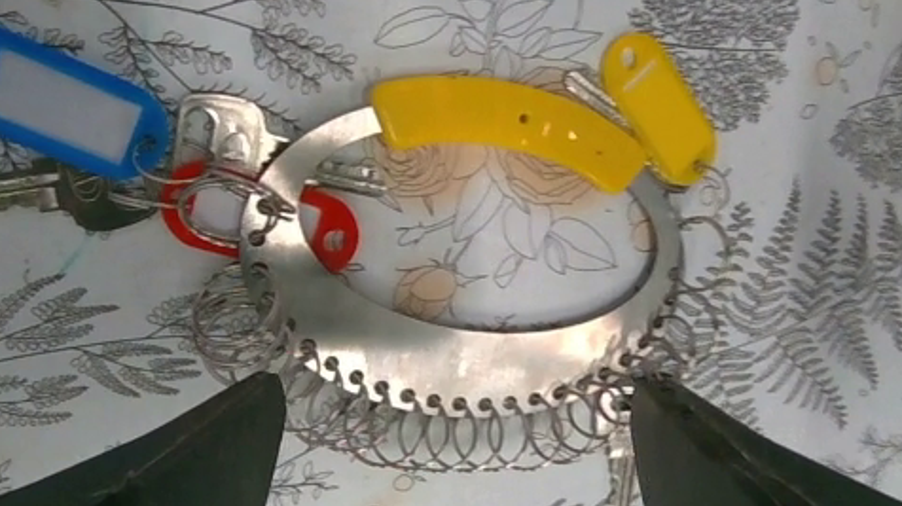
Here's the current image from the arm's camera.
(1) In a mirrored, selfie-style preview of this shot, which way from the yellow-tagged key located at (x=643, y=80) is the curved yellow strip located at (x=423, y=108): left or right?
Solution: right
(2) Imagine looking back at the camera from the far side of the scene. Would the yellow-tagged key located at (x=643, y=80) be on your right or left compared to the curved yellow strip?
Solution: left
